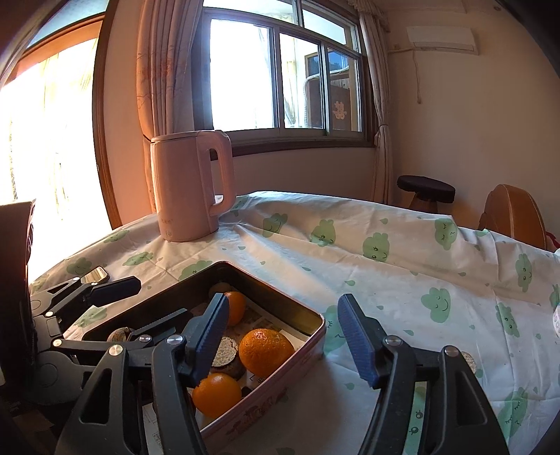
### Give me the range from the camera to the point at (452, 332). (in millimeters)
It's about 166mm away.

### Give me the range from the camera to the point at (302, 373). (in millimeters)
It's about 153mm away.

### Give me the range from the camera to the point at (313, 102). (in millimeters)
It's about 1503mm away.

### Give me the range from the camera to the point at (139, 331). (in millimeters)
It's about 100mm away.

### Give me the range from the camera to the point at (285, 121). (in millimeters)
It's about 1367mm away.

